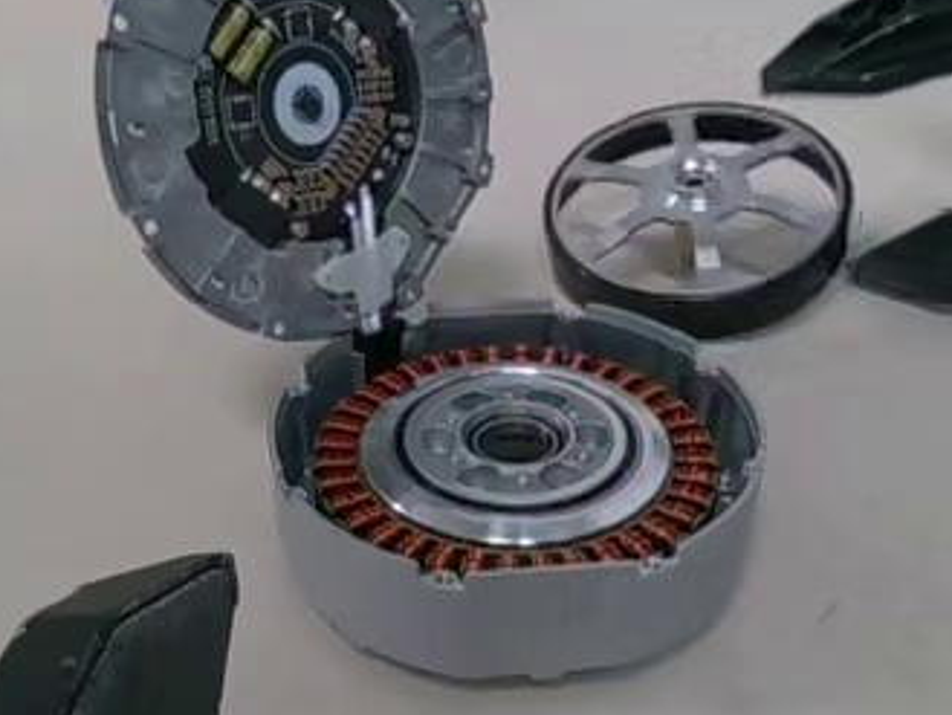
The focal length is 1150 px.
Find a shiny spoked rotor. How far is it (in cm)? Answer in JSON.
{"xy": [698, 218], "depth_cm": 27.9}
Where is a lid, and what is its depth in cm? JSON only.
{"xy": [293, 59], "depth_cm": 19.9}
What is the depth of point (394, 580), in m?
0.178
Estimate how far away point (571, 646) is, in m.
0.180
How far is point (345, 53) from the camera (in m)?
0.204
